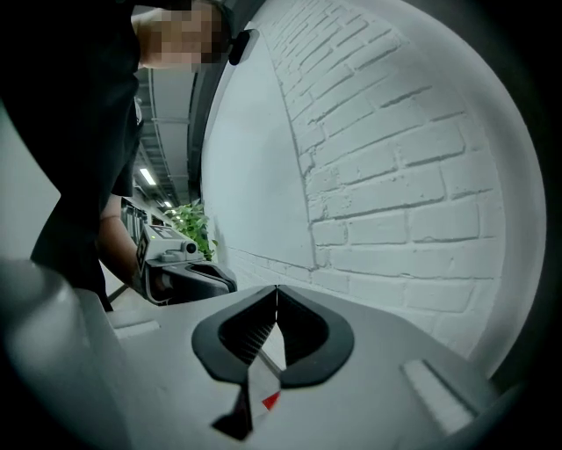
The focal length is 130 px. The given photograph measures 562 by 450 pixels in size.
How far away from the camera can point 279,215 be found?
18.47 inches

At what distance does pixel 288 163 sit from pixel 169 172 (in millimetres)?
3720

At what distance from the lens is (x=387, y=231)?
0.688ft

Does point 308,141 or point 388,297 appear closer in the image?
point 388,297

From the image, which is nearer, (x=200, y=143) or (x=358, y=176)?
(x=358, y=176)

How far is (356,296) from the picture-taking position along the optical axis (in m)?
0.271

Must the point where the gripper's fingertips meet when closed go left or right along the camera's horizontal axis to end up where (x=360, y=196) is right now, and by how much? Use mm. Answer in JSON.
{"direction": "right", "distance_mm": 166}

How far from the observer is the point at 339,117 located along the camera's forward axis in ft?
0.788

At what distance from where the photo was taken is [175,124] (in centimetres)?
145.5

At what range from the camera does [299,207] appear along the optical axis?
0.385m

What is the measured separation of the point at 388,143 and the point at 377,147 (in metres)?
0.023

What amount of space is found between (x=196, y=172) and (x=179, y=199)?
1847mm

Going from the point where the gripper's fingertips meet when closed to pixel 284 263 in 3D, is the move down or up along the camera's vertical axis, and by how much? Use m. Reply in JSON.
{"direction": "down", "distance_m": 0.097}

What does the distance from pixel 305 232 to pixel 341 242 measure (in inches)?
4.51

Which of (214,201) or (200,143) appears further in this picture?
(200,143)

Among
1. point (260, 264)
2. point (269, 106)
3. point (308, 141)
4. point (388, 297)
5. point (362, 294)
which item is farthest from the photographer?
point (260, 264)

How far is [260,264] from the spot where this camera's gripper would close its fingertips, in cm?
57.2

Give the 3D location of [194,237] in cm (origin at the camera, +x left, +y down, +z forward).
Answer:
(88.8, 15.1, 120.6)

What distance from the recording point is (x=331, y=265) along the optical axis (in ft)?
1.058

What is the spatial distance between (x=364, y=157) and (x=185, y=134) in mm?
2773

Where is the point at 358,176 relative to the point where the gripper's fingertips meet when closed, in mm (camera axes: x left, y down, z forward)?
(-163, -148, 133)

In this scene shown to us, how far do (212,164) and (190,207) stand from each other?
57.8cm

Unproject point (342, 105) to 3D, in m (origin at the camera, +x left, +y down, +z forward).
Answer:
(-0.137, -0.263, 0.225)

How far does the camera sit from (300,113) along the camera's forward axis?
1.062ft

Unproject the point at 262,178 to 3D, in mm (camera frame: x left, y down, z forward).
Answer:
(78, -182, 531)

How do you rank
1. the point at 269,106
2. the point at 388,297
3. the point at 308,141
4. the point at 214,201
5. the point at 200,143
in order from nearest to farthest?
the point at 388,297, the point at 308,141, the point at 269,106, the point at 214,201, the point at 200,143

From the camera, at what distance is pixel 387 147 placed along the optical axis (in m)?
0.183
